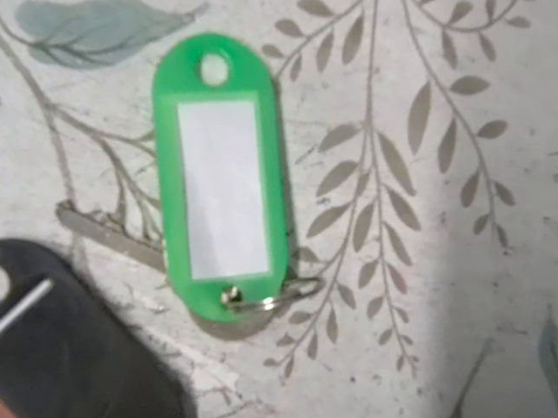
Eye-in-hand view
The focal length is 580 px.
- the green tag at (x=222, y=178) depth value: 10.6 centimeters
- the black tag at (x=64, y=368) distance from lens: 10.1 centimeters
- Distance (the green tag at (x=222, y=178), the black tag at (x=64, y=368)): 4.1 centimeters
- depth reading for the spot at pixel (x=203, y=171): 10.6 centimeters
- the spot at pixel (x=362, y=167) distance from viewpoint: 11.5 centimeters
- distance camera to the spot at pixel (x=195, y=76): 10.7 centimeters
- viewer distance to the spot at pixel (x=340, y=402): 11.3 centimeters
